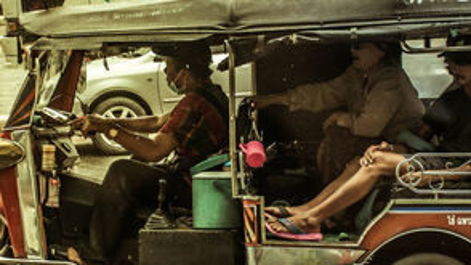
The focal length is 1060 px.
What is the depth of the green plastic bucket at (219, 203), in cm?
493.8
